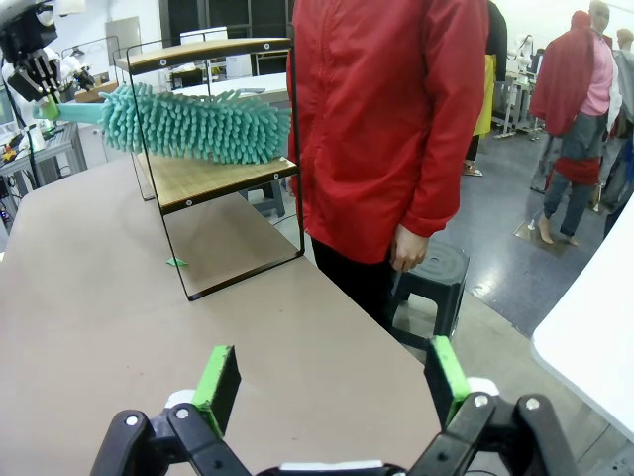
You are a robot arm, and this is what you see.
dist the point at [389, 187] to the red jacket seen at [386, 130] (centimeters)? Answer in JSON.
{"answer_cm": 10.4}
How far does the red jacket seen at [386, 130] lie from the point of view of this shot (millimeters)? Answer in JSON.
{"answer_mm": 587}
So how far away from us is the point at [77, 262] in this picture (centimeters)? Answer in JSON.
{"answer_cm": 59.5}
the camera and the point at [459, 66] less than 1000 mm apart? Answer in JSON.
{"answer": true}
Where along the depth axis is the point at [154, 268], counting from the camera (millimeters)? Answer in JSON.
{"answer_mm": 581}
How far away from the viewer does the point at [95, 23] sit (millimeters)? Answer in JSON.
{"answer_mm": 4292}
